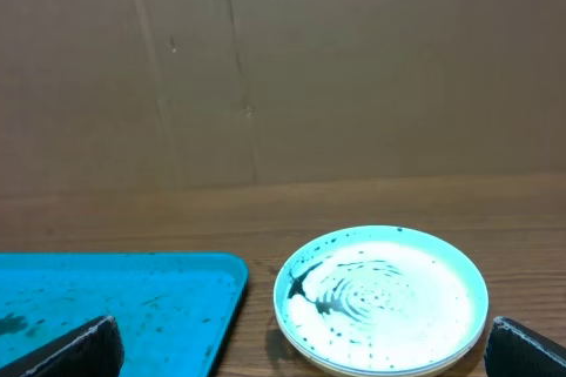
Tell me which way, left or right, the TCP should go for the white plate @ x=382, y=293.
right
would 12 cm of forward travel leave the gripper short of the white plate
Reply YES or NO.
YES.
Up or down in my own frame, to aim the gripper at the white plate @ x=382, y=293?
Down.
